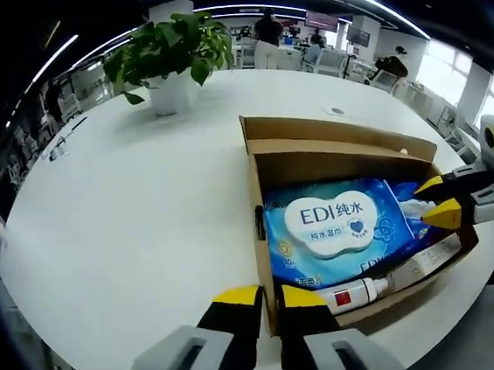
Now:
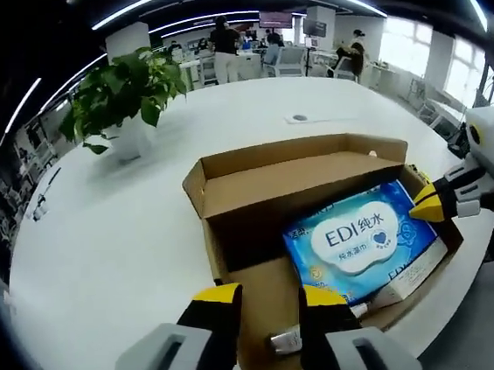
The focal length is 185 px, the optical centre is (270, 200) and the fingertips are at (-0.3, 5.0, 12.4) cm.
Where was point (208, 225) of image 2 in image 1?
[255, 159]
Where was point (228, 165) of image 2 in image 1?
[269, 131]
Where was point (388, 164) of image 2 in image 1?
[419, 159]
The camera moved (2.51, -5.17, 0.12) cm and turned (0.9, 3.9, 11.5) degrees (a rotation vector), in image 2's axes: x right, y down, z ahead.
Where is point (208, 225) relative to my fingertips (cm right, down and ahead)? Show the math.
In image 1: (255, 159)
Lens distortion: small
Without the rotation = (255, 159) rotated by (-0.9, -3.9, -11.5) degrees = (235, 167)
Parallax in y = 167 - 225 = -58 px
Pixels from centre = 167 - 200 = -33 px
Depth = (focal length * move down - pixels from centre * move ahead) / parallax = (185 * (-5.17) - (-33) * 0.12) / (-58) = (-956.45 - (-3.96)) / (-58) = -952.49 / (-58) = 16.4 cm
Right of the camera ~ -5.8 cm
Down from the camera ~ 2.3 cm
From the fingertips = (right, down, depth) - fingertips = (-5.8, 2.3, 16.4) - (-0.3, 5.0, 12.4) = (-5.5, -2.7, 4.0) cm
Would closing now pinch that exact spot? no
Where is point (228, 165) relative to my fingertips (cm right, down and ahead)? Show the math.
In image 1: (269, 131)
Lens distortion: too large to triangulate
Depth by eye ~ 30.4 cm
Right of the camera ~ -7.2 cm
Down from the camera ~ -5.9 cm
From the fingertips = (right, down, depth) - fingertips = (-7.2, -5.9, 30.4) - (-0.3, 5.0, 12.4) = (-6.9, -10.9, 18.0) cm
Would closing now pinch that exact spot? no
